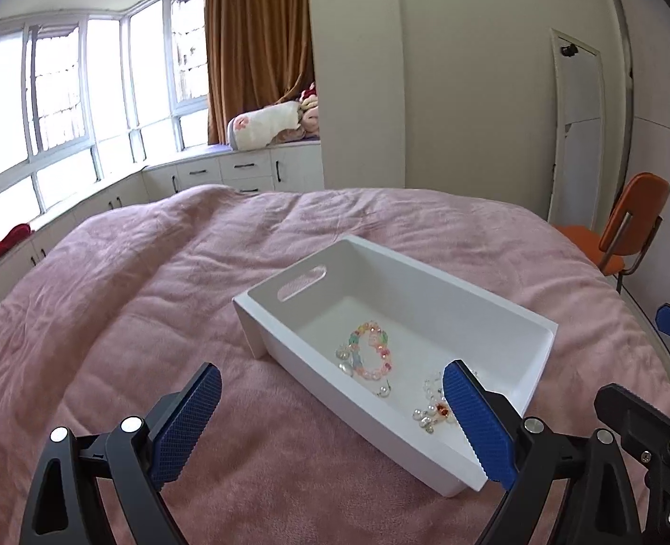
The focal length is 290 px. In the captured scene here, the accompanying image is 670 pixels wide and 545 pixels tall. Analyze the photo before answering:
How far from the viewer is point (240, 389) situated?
302mm

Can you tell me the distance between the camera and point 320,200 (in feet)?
2.591

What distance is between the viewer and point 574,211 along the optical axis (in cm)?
124.9

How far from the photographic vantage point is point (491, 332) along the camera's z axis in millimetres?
273

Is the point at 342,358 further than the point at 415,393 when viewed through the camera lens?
Yes

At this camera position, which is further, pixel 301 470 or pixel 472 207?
pixel 472 207

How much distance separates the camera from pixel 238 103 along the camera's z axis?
181.6 centimetres

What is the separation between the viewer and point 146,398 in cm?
27.3

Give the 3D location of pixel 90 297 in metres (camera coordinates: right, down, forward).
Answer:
(-0.441, 0.040, 0.387)

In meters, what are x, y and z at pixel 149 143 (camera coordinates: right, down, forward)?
(-1.833, -1.306, 2.251)

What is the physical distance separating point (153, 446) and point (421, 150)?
4.564 feet

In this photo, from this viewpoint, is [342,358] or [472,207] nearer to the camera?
[342,358]

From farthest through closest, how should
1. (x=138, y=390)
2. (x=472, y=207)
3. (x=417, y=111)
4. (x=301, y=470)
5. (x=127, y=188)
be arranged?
(x=127, y=188) > (x=417, y=111) > (x=472, y=207) > (x=138, y=390) > (x=301, y=470)

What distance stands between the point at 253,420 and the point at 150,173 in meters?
2.160

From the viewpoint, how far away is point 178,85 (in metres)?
1.925

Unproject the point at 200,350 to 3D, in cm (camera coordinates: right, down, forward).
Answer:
(-18.1, 10.4, 35.0)

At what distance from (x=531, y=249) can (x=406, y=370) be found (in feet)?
1.320

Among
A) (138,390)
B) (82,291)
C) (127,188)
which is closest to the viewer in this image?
(138,390)

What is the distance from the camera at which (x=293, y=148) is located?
1.552 meters

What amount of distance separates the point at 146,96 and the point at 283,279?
2939 mm

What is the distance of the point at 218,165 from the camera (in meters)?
1.678

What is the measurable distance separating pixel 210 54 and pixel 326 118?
1.413m

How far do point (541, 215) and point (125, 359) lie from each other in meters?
1.793
